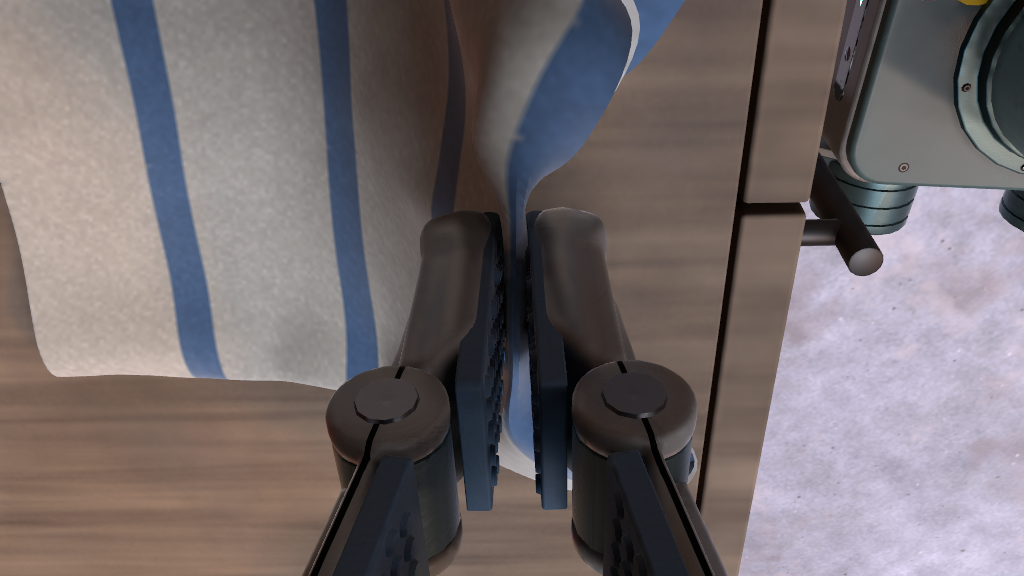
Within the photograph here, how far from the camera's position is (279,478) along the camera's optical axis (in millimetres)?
288

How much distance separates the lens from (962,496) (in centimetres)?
146.7

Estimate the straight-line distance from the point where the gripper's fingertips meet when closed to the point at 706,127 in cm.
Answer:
10.0

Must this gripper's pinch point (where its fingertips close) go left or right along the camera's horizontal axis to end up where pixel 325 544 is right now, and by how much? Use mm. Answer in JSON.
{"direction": "left", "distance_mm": 19}

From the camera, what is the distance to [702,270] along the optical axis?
0.235m

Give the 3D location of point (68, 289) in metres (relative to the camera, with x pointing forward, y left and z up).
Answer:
(0.237, 0.124, 0.000)

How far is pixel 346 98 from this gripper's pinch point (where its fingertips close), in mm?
89

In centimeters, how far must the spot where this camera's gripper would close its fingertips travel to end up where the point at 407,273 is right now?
7.9

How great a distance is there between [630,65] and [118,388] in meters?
0.215

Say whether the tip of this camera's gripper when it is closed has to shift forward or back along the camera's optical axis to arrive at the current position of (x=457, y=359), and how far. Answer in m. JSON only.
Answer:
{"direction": "back", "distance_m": 0.023}

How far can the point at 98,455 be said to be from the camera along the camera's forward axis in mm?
284

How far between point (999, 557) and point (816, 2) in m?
1.689

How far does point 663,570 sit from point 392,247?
141 millimetres

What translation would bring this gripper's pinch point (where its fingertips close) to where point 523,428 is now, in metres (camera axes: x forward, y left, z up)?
(0.013, -0.002, -0.020)

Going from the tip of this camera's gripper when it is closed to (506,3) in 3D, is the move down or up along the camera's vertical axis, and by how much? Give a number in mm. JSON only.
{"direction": "up", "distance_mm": 44}

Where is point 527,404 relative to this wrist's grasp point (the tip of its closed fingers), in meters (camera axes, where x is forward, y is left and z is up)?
(0.013, -0.002, -0.016)

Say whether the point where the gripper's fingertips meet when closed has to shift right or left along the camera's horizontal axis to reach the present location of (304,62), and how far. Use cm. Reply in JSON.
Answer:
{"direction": "left", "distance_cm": 4.9}

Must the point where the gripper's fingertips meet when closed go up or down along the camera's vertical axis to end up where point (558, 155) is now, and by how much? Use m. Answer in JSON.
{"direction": "up", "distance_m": 0.024}

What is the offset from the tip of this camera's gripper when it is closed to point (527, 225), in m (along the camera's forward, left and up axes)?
(0.002, -0.002, 0.015)

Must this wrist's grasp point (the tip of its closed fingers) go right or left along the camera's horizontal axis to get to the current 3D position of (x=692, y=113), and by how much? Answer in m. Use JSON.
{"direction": "right", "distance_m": 0.044}
